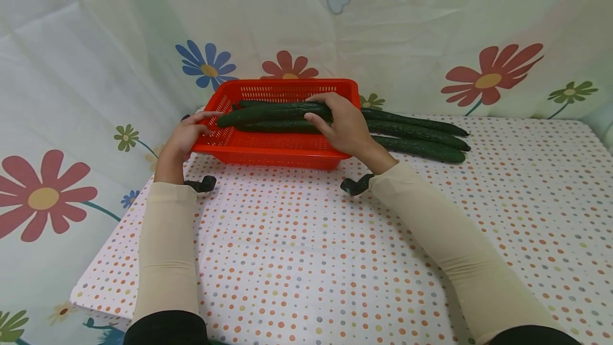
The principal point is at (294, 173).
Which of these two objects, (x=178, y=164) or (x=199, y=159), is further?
(x=199, y=159)

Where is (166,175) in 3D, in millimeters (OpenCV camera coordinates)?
(-236, 4, 421)

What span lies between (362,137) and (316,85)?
270mm

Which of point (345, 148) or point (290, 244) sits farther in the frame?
point (290, 244)

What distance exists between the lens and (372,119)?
564 millimetres

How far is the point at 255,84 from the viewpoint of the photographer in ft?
1.961

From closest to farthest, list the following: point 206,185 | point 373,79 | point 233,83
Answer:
point 206,185 → point 373,79 → point 233,83

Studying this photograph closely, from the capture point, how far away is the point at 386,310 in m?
0.349

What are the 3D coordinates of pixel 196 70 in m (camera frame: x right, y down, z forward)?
(-0.257, -0.300, 0.596)

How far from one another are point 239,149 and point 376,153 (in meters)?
0.338

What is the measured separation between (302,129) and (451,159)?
0.343m

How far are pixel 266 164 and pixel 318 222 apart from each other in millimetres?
206

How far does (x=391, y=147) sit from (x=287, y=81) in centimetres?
31.2

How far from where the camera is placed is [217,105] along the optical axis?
567 mm

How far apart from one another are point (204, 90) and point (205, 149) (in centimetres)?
27.4

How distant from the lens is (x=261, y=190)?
51.0cm

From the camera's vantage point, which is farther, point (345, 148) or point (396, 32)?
point (396, 32)

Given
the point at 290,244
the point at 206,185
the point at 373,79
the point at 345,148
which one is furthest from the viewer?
the point at 373,79

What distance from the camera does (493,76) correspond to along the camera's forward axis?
1.513ft

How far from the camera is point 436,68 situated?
1.562ft

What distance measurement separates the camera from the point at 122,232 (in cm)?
48.0

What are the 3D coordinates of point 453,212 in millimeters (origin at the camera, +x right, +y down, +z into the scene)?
(218, 59, 311)

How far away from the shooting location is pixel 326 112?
39.8 centimetres
